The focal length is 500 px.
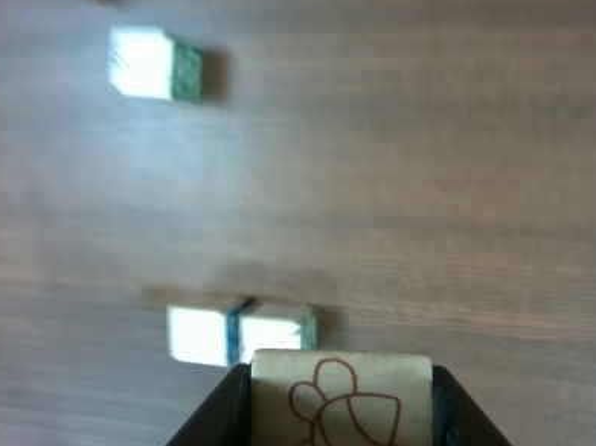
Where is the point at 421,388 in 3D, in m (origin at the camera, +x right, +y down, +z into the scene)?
(0.021, 0.027, 0.081)

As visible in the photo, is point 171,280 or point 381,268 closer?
point 381,268

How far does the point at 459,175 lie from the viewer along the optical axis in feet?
0.78

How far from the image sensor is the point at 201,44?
0.27 meters

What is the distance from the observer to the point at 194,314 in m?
0.26

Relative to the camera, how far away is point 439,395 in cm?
8.0

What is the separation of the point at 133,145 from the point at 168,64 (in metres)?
0.07

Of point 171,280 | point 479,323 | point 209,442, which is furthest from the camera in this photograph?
point 171,280

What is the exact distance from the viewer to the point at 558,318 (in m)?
0.23

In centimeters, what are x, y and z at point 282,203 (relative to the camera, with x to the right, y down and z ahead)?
(-0.7, -1.1, 27.0)

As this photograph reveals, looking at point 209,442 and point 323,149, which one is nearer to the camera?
point 209,442

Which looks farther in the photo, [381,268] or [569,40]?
[381,268]

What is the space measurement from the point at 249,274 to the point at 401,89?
0.13 m

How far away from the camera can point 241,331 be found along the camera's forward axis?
25.8 cm

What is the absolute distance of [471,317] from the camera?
0.25 m

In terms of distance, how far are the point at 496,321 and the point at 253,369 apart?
0.19 meters

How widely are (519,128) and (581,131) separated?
0.03 metres

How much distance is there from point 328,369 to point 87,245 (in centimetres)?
26.6

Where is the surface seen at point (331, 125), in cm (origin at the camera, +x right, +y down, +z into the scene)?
(1.8, -5.1, 25.5)

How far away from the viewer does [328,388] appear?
0.08 metres

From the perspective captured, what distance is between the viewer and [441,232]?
0.24 meters

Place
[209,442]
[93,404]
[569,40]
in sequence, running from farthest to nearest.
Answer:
[93,404] → [569,40] → [209,442]

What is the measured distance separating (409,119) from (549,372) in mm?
145
